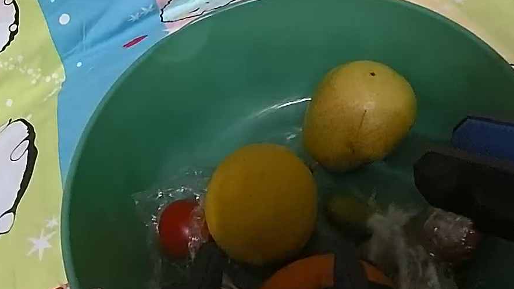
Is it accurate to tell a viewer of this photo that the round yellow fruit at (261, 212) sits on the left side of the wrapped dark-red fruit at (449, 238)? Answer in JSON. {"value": "yes"}
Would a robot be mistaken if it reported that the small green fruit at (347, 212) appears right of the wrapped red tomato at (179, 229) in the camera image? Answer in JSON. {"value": "no"}
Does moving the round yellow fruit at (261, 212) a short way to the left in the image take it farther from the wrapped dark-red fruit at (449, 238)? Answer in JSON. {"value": "yes"}
